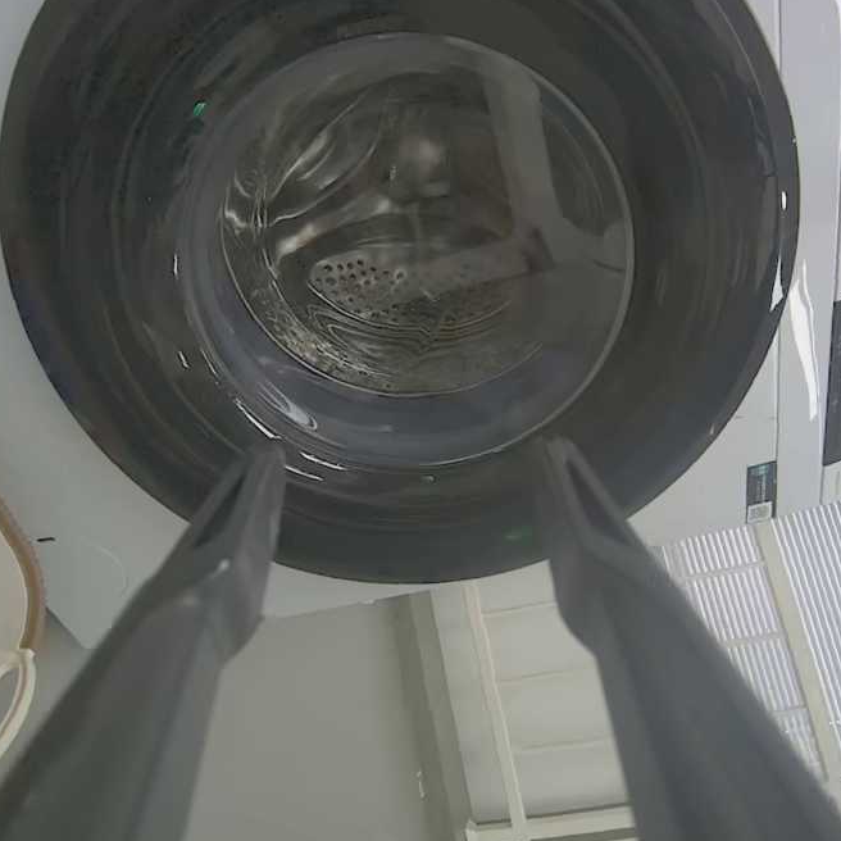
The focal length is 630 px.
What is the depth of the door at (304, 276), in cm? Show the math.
Physical size ≈ 49.3 cm
Edges: (10, 276), (790, 276)
Size in pixels = 790 − 10 = 780 px
Depth = focal length × physical size ÷ size in pixels = 630 × 49.3 ÷ 780 = 39.8 cm
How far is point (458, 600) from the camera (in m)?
2.018
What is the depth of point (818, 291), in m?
0.448
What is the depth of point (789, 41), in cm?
35.9
